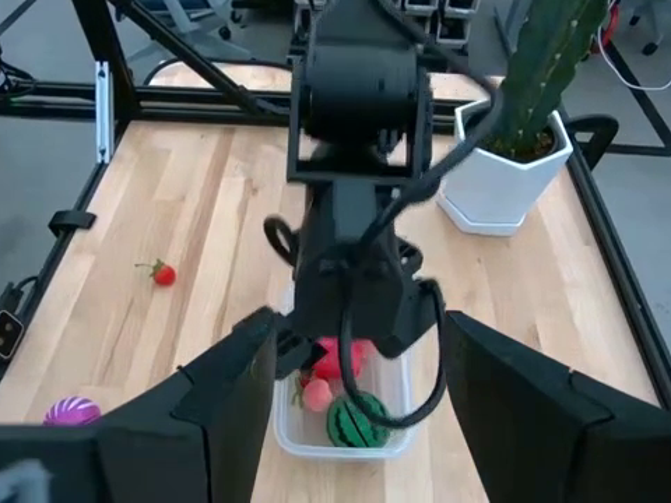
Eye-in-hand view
(1) Which has the larger distance to the camera, the surface at [208, 288] or the surface at [667, 241]?
1) the surface at [667, 241] 2) the surface at [208, 288]
Solution: 1
(2) What's the distance from my viewpoint to the surface at [523, 232]?
1) 12.2 in 2) 52.0 in 3) 25.2 in 4) 5.9 in
Solution: 3
(3) How far is the surface at [87, 337] away from the surface at [566, 284]?
1) 14.5 in 2) 37.4 in 3) 23.3 in
Solution: 3
(4) camera to the surface at [87, 337] distance pls
1) 20.2 in 2) 37.1 in 3) 6.0 in 4) 11.0 in
Solution: 1
(5) Which is the far one, the surface at [385, 249] or the surface at [566, 284]?
1) the surface at [385, 249] 2) the surface at [566, 284]
Solution: 2
(6) distance camera the surface at [213, 470]
1) 1.2 in 2) 5.0 in 3) 0.6 in 4) 2.4 in
Solution: 4
(7) Give the 3D distance separating the surface at [208, 288] and the surface at [213, 470].
1) 20.5 in 2) 7.6 in 3) 12.5 in
Solution: 1
(8) Say how far the surface at [667, 241] is from the surface at [385, 249].
1) 16.7 in 2) 36.1 in 3) 77.9 in
Solution: 3
